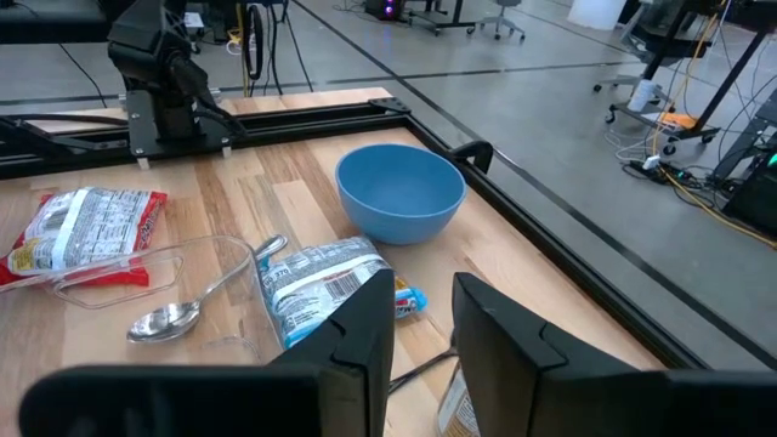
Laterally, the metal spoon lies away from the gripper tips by 0.20m left.
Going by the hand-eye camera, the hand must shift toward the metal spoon down.
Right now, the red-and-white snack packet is 0.41m from the gripper tips.
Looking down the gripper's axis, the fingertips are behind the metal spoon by 0.19m.
